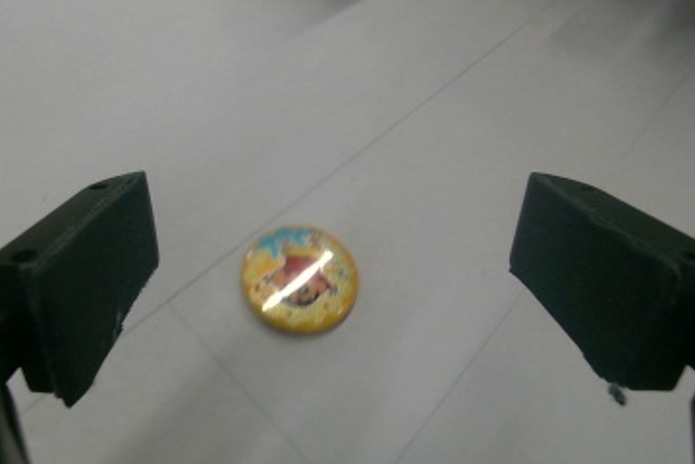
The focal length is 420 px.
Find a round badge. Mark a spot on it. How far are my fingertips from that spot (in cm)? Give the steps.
Where the fingertips would meet: pixel (325, 214), depth ≈ 10.8 cm
Round badge: pixel (300, 273), depth ≈ 15.6 cm
Ahead = object depth − fingertip depth = 15.6 − 10.8 = 4.8 cm
Right of the fingertips ≈ -0.7 cm
Down from the fingertips ≈ 2.0 cm
Straight-line distance = √(ahead² + right² + down²) = √(4.8² + (-0.7)² + 2.0²) = 5.2 cm
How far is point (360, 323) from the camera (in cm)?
15.6
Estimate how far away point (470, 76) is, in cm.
23.4
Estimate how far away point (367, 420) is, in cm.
13.9
